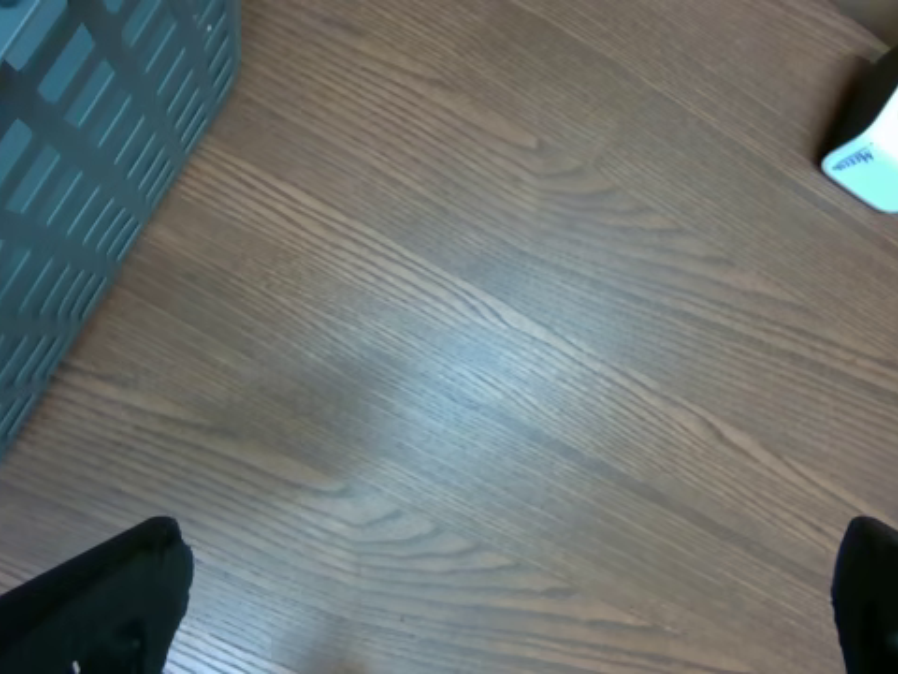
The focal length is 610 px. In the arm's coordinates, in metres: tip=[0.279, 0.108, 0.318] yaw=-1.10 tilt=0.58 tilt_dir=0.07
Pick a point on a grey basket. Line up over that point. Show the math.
Grey basket: at (55, 96)
Where the gripper would land: (358, 420)
Offset right in the picture ≈ -0.111 m
Offset up in the picture ≈ 0.116 m
Picture right, in the arm's axes = (cos(yaw), sin(yaw)) = (cos(-1.10), sin(-1.10)) = (0.454, -0.891)
Picture up, in the arm's axes = (-sin(yaw), cos(yaw)) = (0.891, 0.454)
Move = offset right · picture right + offset up · picture up = -0.111 · (0.454, -0.891) + 0.116 · (0.891, 0.454) = (0.053, 0.152) m
New position = tip + move = (0.279, 0.108) + (0.053, 0.152) = (0.332, 0.260) m
Distance to move = √(0.053² + 0.152²) = 0.161 m
Already lined up (within 0.02 m)? 0.161 ≥ 0.02, so no
